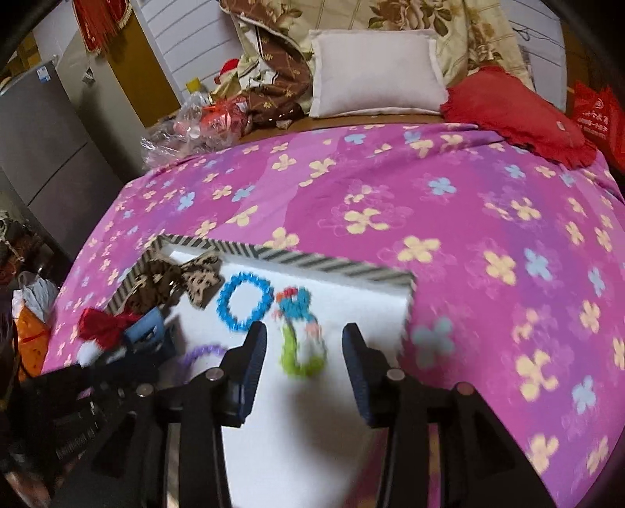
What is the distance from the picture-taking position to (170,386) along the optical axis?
0.190 meters

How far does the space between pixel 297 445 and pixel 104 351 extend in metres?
0.213

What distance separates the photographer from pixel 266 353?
18.9 cm

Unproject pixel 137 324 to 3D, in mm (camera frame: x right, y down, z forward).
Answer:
(-173, 60, 204)

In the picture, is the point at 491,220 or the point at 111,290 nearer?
the point at 491,220

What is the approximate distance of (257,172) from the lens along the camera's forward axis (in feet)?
1.318

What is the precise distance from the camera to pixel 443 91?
43.1cm

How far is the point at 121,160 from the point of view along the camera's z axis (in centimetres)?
122.0

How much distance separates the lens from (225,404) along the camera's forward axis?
0.068 m

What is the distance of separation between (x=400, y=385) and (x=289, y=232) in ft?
0.727

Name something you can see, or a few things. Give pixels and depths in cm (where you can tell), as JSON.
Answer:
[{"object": "multicoloured bracelet", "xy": [301, 332]}, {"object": "blue bracelet", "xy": [244, 301]}, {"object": "pink flowered sheet", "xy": [469, 235], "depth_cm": 20.1}]

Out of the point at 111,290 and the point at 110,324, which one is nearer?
the point at 110,324

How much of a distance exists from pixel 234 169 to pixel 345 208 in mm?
280

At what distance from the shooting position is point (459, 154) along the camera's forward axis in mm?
280

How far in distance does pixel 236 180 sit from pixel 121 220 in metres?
0.379

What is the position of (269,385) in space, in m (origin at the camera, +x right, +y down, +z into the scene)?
(-0.025, 0.093, 0.172)

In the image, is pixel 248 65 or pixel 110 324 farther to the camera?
pixel 248 65

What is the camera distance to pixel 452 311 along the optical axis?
0.166 m
